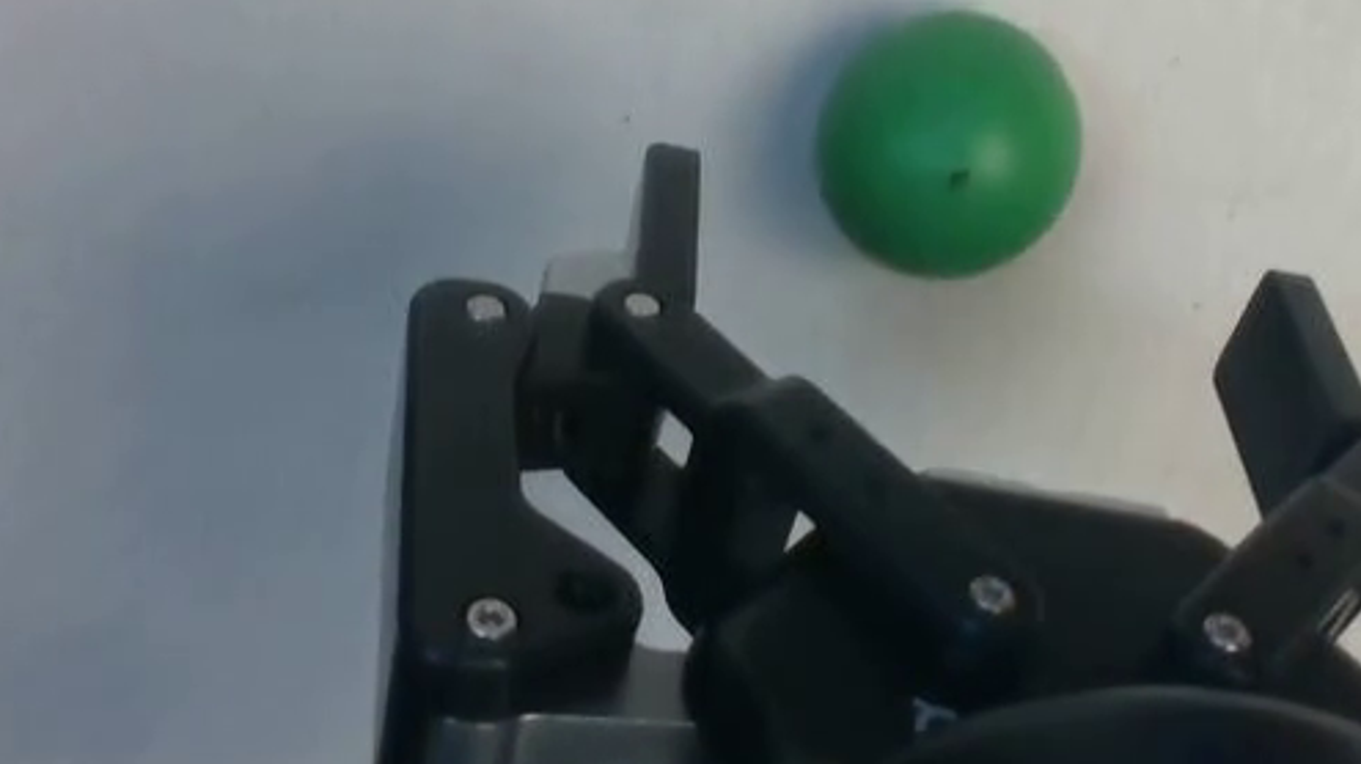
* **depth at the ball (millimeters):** 258
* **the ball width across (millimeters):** 42
